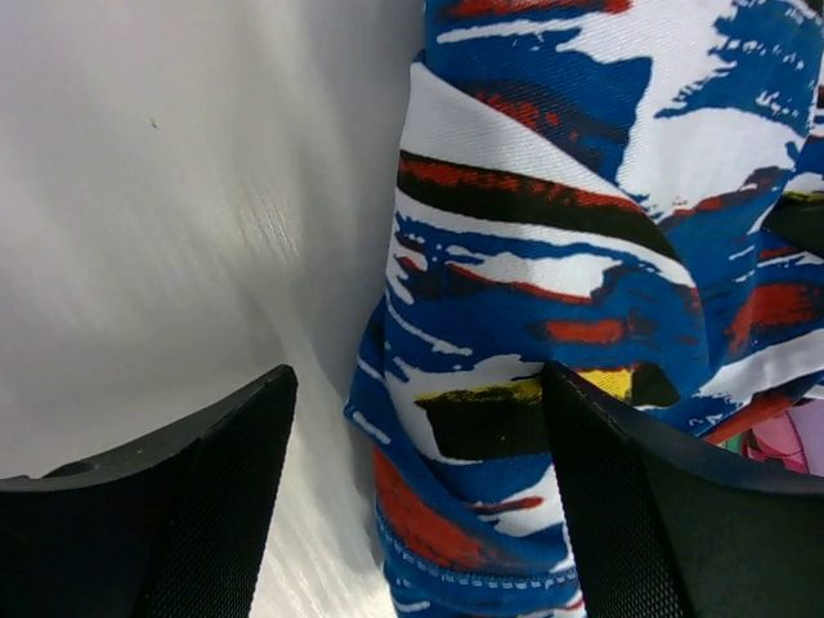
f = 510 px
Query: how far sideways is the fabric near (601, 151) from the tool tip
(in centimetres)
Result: Right: 4.7 cm.
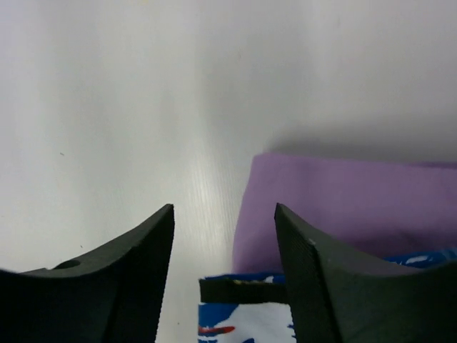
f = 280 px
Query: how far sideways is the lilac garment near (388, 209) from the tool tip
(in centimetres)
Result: Right: 12.7 cm.
